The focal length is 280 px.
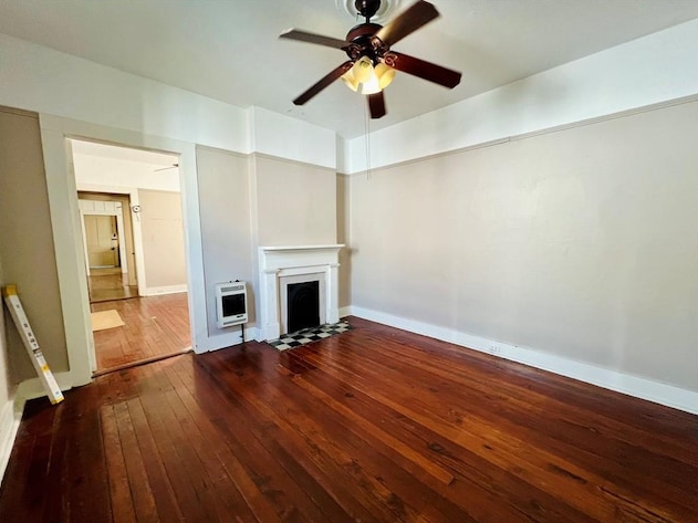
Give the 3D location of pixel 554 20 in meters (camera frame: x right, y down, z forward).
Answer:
(1.41, -1.65, 1.90)

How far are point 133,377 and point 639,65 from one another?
490 cm

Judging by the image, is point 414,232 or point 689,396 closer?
point 689,396

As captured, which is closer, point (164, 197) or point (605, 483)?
point (605, 483)

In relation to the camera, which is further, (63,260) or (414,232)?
(414,232)

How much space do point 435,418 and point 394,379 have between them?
57cm

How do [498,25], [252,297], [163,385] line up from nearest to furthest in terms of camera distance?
[498,25] → [163,385] → [252,297]

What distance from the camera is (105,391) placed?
7.62 feet

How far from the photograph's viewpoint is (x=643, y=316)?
2174mm

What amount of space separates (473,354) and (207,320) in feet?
9.73

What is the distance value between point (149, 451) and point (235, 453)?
20.6 inches

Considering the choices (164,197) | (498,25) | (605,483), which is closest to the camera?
(605,483)

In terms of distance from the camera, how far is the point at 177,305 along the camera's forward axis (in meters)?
5.08

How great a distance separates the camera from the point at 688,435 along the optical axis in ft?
5.87

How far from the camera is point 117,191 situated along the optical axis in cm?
571

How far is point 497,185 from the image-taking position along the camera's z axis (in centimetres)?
287

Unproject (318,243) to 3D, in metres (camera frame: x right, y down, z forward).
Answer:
(-0.43, -0.25, 3.90)

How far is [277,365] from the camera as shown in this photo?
2.79 metres

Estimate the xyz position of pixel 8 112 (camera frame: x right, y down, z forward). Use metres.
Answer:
(-2.49, -1.09, 2.06)

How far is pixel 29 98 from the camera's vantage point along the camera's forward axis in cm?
212

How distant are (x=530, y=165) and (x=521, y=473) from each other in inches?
98.3

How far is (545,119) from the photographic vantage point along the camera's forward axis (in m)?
2.52

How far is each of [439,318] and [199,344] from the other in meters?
2.80
